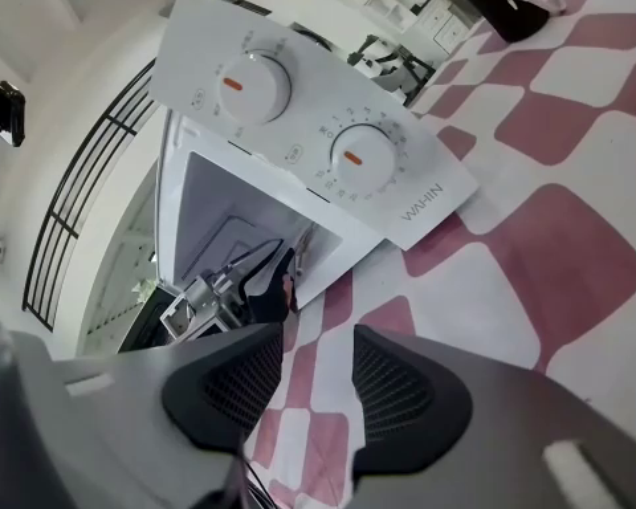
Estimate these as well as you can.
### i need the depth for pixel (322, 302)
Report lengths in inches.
11.2 in

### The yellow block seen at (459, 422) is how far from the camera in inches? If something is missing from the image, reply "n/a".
n/a

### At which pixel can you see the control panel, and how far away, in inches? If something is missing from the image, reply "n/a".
(304, 123), 3.9 in

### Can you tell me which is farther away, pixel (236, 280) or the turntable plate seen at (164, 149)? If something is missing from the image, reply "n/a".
n/a

